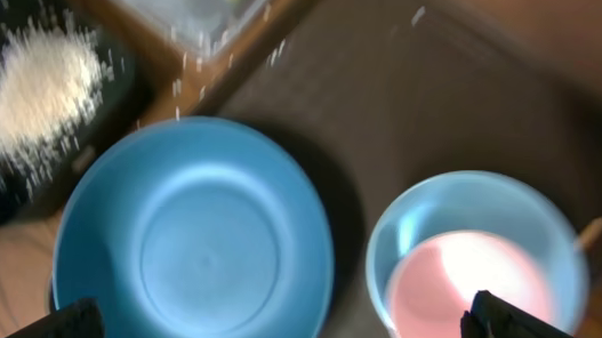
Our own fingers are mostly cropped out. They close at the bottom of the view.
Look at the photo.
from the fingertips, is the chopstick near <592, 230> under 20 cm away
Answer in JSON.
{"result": false}
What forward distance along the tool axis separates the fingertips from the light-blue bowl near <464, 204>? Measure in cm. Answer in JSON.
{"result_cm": 14.5}
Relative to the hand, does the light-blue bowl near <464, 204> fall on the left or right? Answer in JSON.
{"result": "right"}
